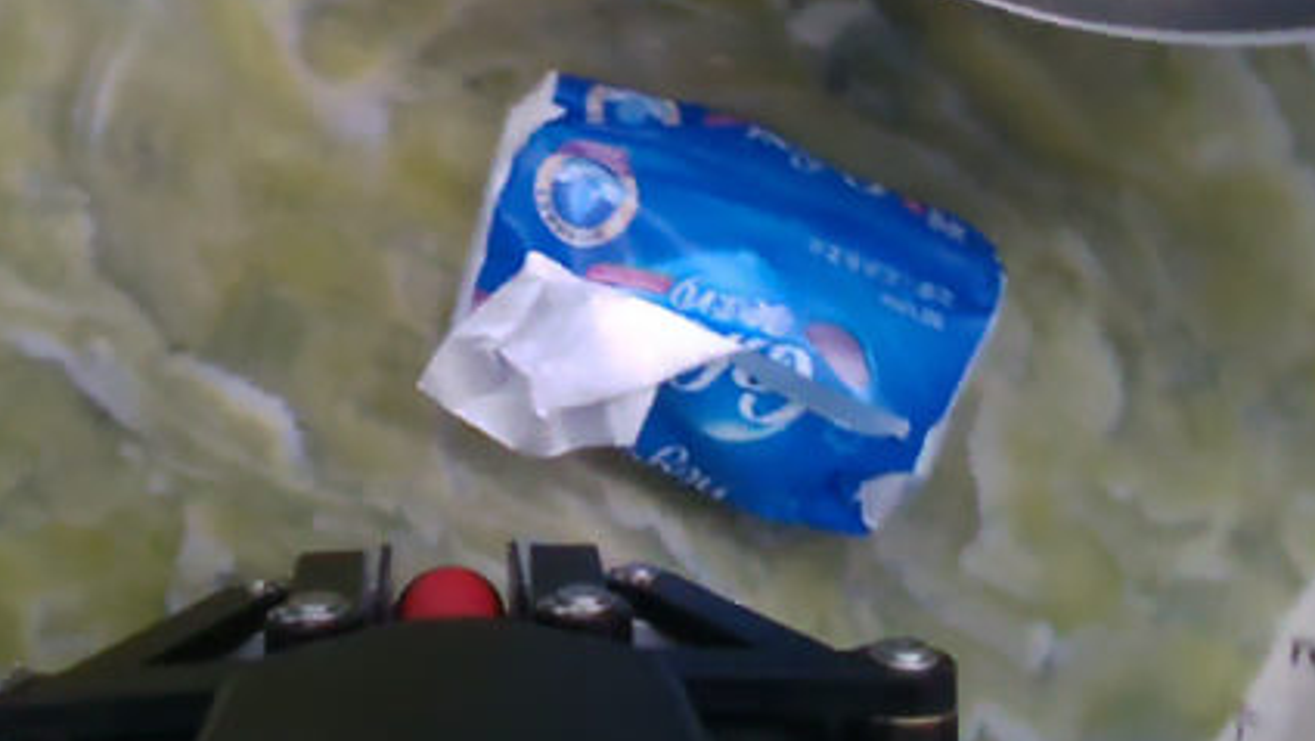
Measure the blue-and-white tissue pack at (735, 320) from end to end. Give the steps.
Physical span ≈ 14.2 cm
Edge pixels: (479, 235), (955, 393)
Span in the image = √((955 − 479)² + (393 − 235)²) = 502 px
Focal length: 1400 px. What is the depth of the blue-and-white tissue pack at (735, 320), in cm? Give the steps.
Distance from the camera = focal length × physical span / span in the image = 1400 × 14.2 / 502 = 39.6 cm
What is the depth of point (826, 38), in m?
0.418
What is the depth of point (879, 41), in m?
0.415
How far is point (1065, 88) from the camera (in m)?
0.407
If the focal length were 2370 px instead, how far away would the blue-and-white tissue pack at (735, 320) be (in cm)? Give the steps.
Distance from the camera = focal length × physical span / span in the image = 2370 × 14.2 / 502 = 67.0 cm
